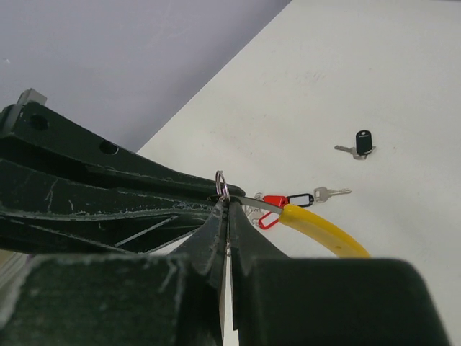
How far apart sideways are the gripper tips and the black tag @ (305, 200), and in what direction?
Should be 11.2cm right.
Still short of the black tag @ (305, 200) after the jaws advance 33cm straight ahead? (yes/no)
no
